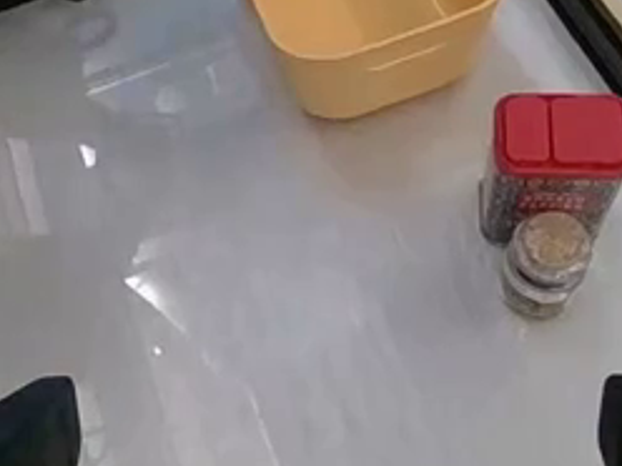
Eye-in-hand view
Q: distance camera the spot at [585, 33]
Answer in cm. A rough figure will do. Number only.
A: 54
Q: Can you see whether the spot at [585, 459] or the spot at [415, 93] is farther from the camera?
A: spot at [415, 93]
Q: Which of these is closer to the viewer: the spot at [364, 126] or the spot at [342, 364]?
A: spot at [342, 364]
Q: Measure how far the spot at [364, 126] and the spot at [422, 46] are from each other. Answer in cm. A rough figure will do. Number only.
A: 7
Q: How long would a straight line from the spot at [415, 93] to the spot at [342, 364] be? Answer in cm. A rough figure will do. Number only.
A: 18
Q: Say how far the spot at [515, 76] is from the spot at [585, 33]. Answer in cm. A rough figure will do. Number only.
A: 5
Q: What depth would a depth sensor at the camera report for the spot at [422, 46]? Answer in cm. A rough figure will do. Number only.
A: 48
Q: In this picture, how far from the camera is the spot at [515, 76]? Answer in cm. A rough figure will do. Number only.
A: 54
